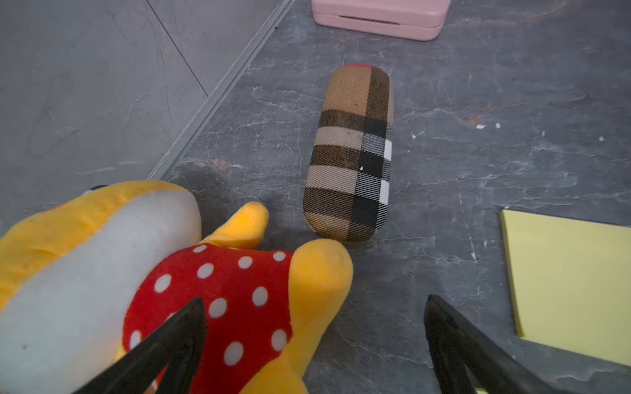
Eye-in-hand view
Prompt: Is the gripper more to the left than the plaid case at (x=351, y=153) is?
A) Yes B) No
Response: A)

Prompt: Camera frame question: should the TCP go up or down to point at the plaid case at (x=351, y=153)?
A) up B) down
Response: A)

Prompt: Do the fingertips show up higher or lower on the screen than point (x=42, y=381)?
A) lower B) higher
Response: B)

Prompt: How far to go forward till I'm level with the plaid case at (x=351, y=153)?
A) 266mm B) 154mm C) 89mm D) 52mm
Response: C)

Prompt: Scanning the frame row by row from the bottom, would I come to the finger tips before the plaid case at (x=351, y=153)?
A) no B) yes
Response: B)

